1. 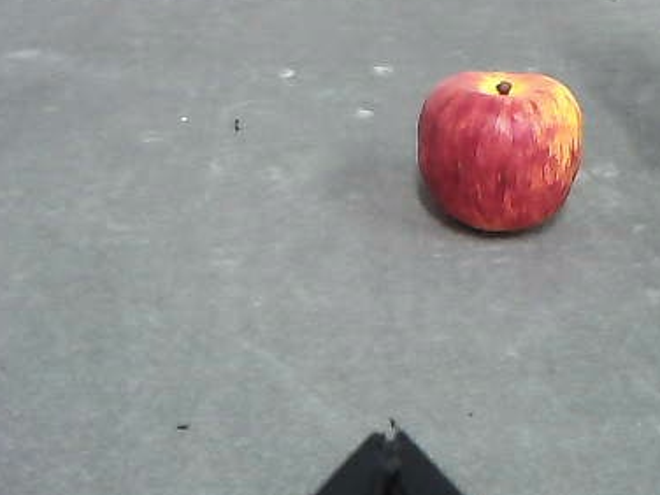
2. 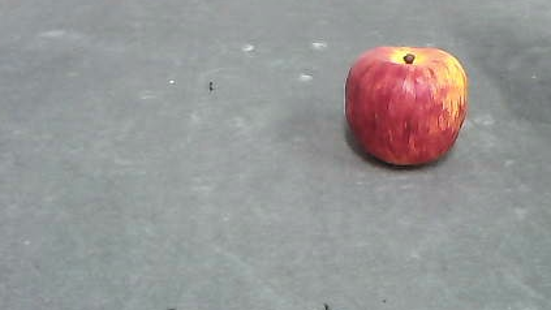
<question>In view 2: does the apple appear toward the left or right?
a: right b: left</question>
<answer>a</answer>
